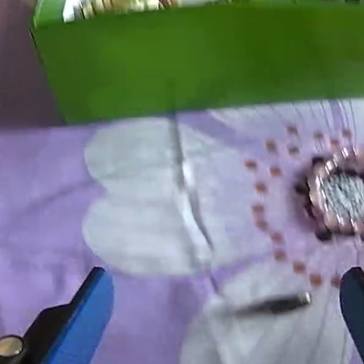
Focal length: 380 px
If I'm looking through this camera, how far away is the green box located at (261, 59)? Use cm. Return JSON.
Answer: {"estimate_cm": 18.0}
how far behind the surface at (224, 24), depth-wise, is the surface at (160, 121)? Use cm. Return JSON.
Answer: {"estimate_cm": 5.0}
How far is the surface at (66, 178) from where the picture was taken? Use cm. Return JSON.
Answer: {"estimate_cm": 19.2}
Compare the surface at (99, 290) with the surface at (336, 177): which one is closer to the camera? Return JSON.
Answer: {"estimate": "surface at (99, 290)"}
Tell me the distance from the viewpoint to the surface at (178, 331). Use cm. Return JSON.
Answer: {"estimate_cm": 15.3}
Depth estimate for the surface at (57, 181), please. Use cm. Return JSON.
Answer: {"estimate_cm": 19.1}
